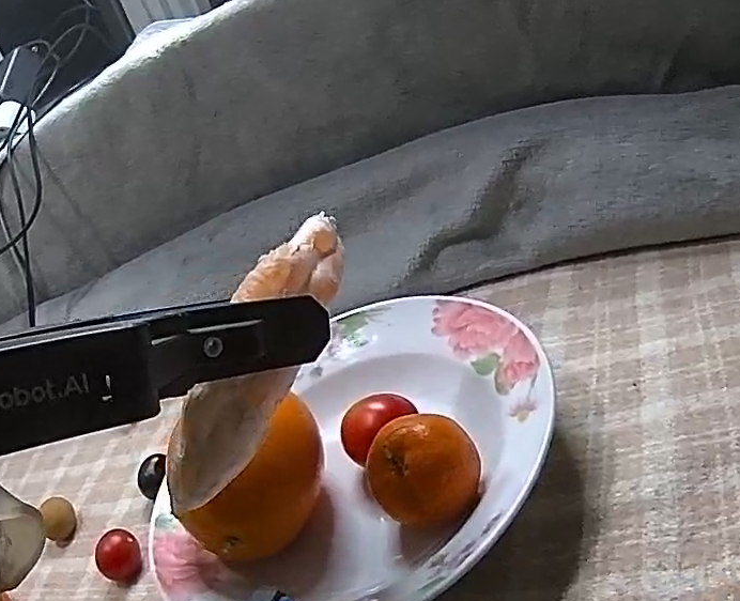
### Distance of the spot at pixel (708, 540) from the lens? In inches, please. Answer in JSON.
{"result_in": 7.0}

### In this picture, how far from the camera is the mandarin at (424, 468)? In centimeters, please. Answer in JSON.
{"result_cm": 21.2}

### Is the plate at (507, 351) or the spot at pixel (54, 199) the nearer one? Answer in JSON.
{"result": "plate at (507, 351)"}

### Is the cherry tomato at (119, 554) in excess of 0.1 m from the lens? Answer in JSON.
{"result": true}

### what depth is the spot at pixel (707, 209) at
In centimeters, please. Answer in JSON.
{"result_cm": 29.5}

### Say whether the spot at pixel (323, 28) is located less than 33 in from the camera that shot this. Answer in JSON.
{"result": true}

